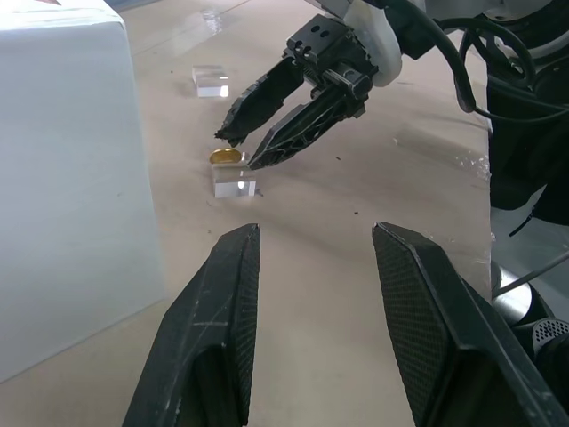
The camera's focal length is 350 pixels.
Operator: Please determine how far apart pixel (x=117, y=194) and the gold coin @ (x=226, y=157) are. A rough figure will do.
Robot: approx. 0.13 m
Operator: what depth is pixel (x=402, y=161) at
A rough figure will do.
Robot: approx. 0.30 m
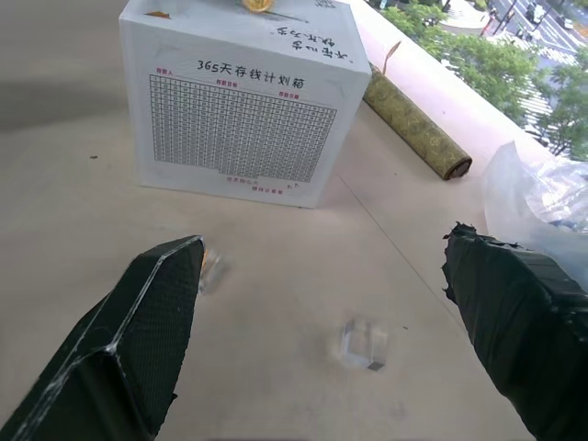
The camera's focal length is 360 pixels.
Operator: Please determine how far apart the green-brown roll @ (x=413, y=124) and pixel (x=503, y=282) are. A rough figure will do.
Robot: approx. 0.37 m
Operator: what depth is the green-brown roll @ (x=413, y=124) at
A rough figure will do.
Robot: approx. 0.41 m
